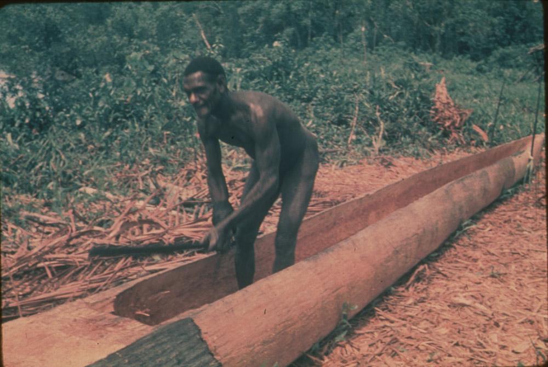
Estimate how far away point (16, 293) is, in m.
2.814
